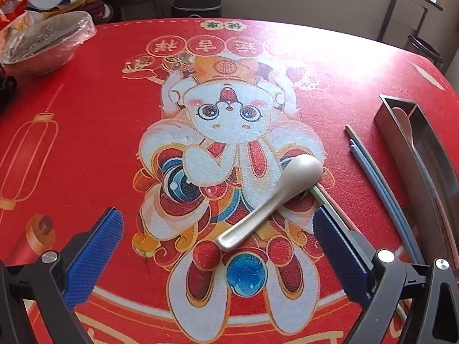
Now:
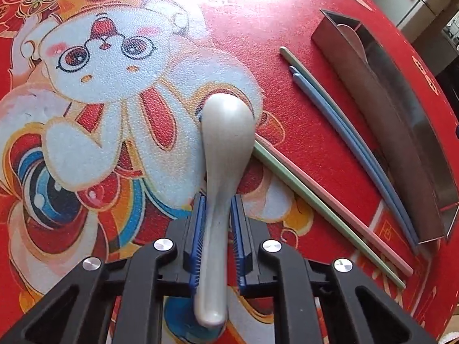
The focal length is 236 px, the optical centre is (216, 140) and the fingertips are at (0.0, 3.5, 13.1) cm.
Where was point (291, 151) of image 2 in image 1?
[336, 194]
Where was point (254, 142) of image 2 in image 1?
[312, 183]
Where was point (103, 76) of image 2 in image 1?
[227, 127]
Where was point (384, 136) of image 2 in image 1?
[415, 199]
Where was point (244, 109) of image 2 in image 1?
[316, 165]
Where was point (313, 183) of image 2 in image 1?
[345, 218]
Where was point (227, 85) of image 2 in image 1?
[303, 147]
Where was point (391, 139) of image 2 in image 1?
[419, 203]
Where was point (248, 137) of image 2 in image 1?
[313, 181]
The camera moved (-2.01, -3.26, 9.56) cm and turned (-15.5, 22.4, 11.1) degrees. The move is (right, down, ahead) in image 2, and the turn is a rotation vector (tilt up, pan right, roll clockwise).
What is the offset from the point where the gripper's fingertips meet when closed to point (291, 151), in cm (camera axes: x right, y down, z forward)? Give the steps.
In image 1: (336, 194)
Lens distortion: too large to triangulate
Depth ≈ 16.5 cm
Right of the camera ≈ 5.4 cm
Down from the camera ≈ 0.8 cm
Offset = (right, down, depth) − fingertips = (5.4, 0.8, 16.5) − (0.0, 3.5, 13.1) = (5.4, -2.7, 3.4) cm
Between the fingers? no
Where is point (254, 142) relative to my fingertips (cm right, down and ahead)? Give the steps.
In image 1: (312, 183)
Lens distortion: too large to triangulate
Depth ≈ 15.1 cm
Right of the camera = (x − centre x) × depth ÷ focal length = (254 − 216) × 15.1 ÷ 236 = 2.4 cm
Down from the camera = (y − centre y) × depth ÷ focal length = (142 − 140) × 15.1 ÷ 236 = 0.1 cm
Offset = (right, down, depth) − fingertips = (2.4, 0.1, 15.1) − (0.0, 3.5, 13.1) = (2.4, -3.4, 2.0) cm
Between the fingers? no
